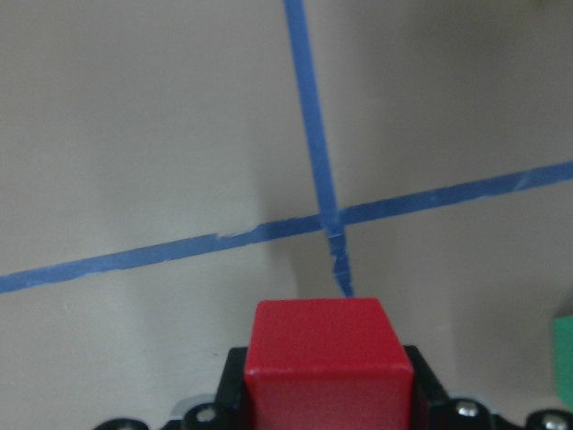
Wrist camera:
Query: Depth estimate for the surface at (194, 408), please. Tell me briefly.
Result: Looks like 11.2 centimeters.
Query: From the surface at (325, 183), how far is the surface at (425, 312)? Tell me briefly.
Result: That's roughly 10.2 centimeters.
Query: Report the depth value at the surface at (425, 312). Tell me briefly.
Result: Roughly 26.3 centimeters.
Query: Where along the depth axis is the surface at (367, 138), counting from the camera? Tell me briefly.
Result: 24.9 centimeters, roughly.
